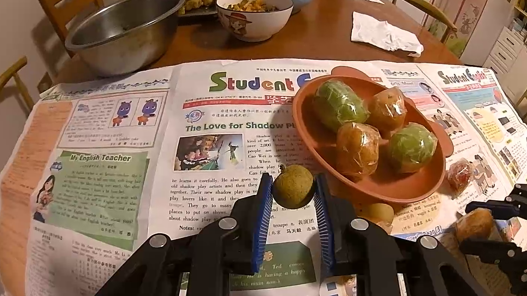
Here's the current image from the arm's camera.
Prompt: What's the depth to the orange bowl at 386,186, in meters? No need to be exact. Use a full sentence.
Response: The estimated depth of the orange bowl at 386,186 from the camera is 0.18 meters.

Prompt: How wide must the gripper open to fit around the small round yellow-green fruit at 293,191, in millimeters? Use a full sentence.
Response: The estimated width of the small round yellow-green fruit at 293,191 is 21 millimeters.

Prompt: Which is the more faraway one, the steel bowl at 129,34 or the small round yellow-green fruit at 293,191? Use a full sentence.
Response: Between the steel bowl at 129,34 and the small round yellow-green fruit at 293,191, the one lying at greater depth is the steel bowl.

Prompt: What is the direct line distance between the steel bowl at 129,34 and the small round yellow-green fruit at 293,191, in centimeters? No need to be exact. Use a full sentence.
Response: Measured point to point, the steel bowl at 129,34 and the small round yellow-green fruit at 293,191 are 23 centimeters apart.

